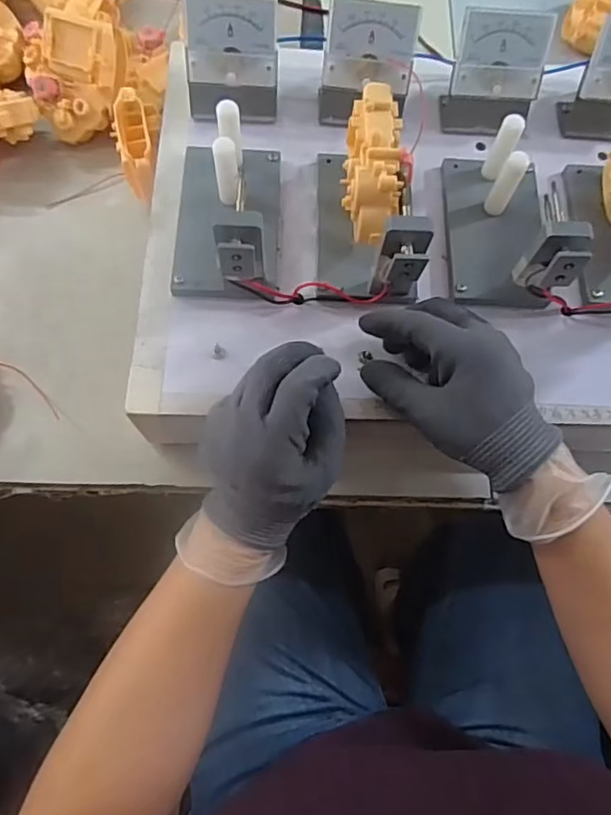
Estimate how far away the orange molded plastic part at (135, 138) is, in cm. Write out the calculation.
Endpoints: (134, 89), (134, 195)
Physical span ≈ 8.3 cm
Apparent span = 195 - 89 = 106 px
Focal length ≈ 570 px
Distance from the camera = focal length * physical span / apparent span = 570 * 8.3 / 106 = 44.6 cm
